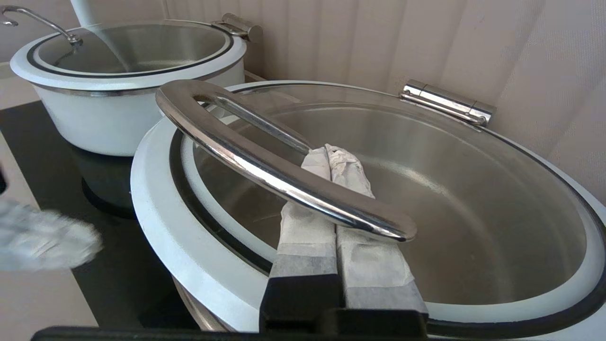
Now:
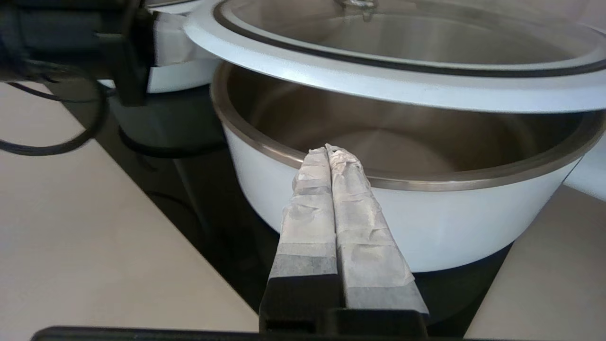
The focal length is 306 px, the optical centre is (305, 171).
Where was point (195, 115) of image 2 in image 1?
hidden
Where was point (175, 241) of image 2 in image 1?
out of view
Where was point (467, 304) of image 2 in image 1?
out of view
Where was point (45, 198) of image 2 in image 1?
out of view
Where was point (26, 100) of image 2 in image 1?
out of view
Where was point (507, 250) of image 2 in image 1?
out of view
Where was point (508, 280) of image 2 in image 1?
out of view
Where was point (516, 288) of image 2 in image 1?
out of view
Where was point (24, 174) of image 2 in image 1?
out of view
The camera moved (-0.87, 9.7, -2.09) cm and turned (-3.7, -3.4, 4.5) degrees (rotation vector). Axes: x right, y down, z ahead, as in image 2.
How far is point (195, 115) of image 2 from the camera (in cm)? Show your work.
In image 1: hidden, so can't triangulate
Depth by eye ≈ 44.1 cm
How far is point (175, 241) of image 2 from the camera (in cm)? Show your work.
In image 1: out of view, so can't triangulate
Depth by eye ≈ 28.1 cm
